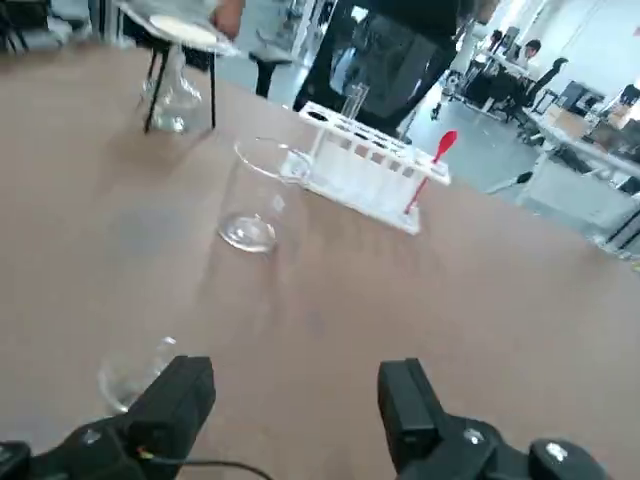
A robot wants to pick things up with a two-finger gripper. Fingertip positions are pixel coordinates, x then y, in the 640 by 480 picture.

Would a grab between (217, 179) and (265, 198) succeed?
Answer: No

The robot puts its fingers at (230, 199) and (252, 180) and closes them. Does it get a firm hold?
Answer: Yes

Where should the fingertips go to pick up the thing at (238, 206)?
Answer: [[214, 177], [296, 203]]

